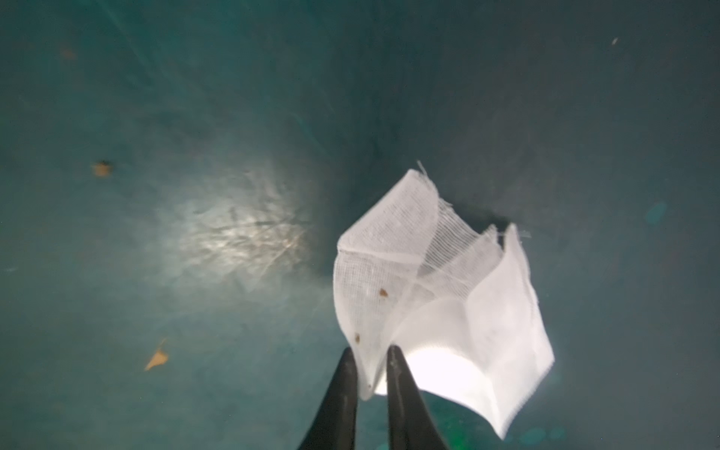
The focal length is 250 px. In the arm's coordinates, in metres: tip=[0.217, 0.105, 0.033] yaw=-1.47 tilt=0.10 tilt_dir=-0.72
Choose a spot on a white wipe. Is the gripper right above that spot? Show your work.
White wipe: pixel (418, 244)
Spot straight below the gripper: (368, 364)
Gap right in the picture: about 0.023 m
Gap up in the picture: about 0.034 m
Picture right, in the arm's axes = (cos(yaw), sin(yaw)) = (cos(-1.47), sin(-1.47)) = (0.101, -0.995)
Picture up, in the arm's axes = (-sin(yaw), cos(yaw)) = (0.995, 0.101)
Move = gap right * picture right + gap up * picture up = 0.023 * (0.101, -0.995) + 0.034 * (0.995, 0.101) = (0.036, -0.019) m
Target = tip + move = (0.217, 0.105) + (0.036, -0.019) = (0.253, 0.086) m
Length of the move = sqrt(0.036^2 + (-0.019)^2) = 0.041 m
Lined up (within 0.02 m)? 0.041 >= 0.02, so no
